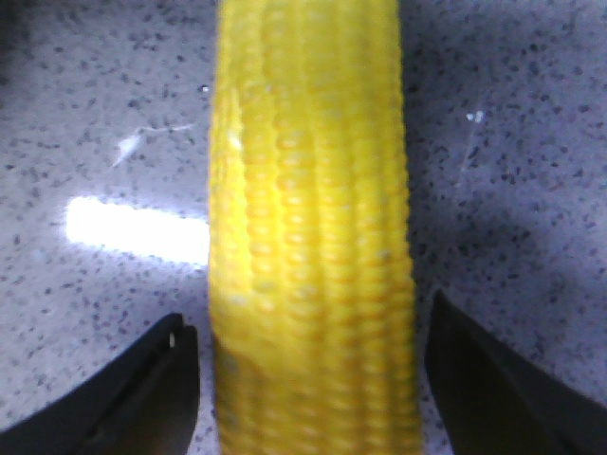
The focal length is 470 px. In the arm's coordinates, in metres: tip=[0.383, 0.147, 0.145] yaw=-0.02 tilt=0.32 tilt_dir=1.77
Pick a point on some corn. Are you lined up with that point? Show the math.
Corn: at (310, 284)
Going straight down, the gripper lands at: (312, 344)
Offset right in the image ≈ 0.002 m
Offset up in the image ≈ 0.020 m
Image right, in the arm's axes = (cos(yaw), sin(yaw)) = (cos(-0.02), sin(-0.02)) = (1.000, -0.020)
Image up, in the arm's axes = (-sin(yaw), cos(yaw)) = (0.020, 1.000)
Move = offset right * image right + offset up * image up = 0.002 * (1.000, -0.020) + 0.020 * (0.020, 1.000) = (0.002, 0.020) m
Goal = tip + move = (0.383, 0.147) + (0.002, 0.020) = (0.385, 0.167) m
Length of the move = sqrt(0.002^2 + 0.020^2) = 0.02010 m
Lined up (within 0.02 m)? 0.02010 >= 0.02, so no
